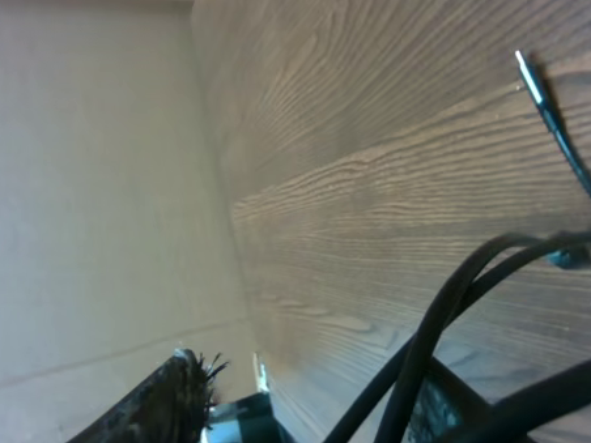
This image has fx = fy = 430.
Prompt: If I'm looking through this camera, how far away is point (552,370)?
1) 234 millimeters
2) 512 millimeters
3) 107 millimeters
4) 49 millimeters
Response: 1

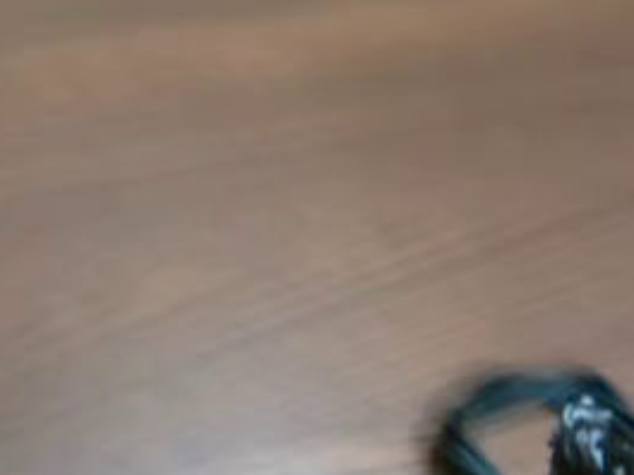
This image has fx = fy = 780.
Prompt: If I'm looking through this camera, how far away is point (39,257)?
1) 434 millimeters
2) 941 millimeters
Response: 1

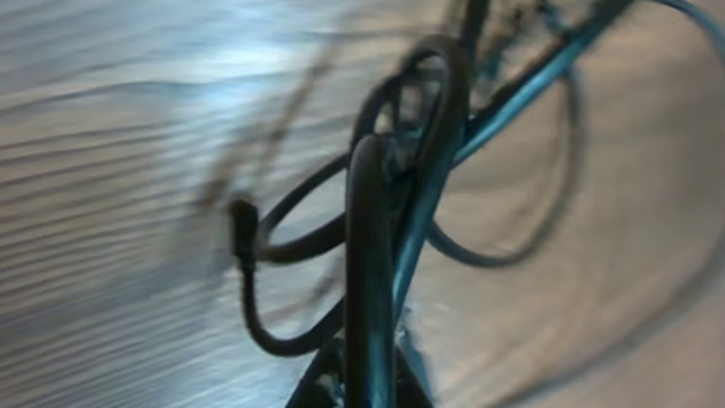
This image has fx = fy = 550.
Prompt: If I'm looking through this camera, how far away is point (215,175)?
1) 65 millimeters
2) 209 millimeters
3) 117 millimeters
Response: 2

